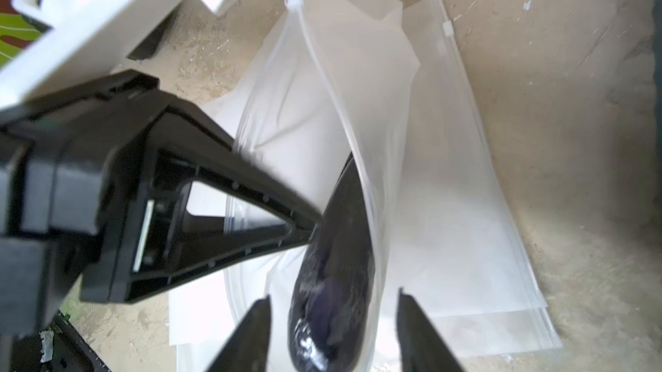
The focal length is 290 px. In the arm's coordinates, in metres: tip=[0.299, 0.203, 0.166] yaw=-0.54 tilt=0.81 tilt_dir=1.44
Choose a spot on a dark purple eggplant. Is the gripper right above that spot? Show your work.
Dark purple eggplant: at (323, 338)
Going straight down, the gripper lands at: (349, 304)
Gap right in the image ≈ -0.009 m
Gap up in the image ≈ -0.010 m
Image right, in the arm's axes = (cos(yaw), sin(yaw)) = (cos(-0.54), sin(-0.54)) = (0.858, -0.514)
Image up, in the arm's axes = (-sin(yaw), cos(yaw)) = (0.514, 0.858)
Move = gap right × image right + gap up × image up = -0.009 × (0.858, -0.514) + (-0.010) × (0.514, 0.858) = (-0.013, -0.004) m
New position = tip + move = (0.299, 0.203) + (-0.013, -0.004) = (0.286, 0.199) m
Distance to move = √((-0.013)² + (-0.004)²) = 0.014 m
Lined up (within 0.02 m)? 0.014 < 0.02, so yes
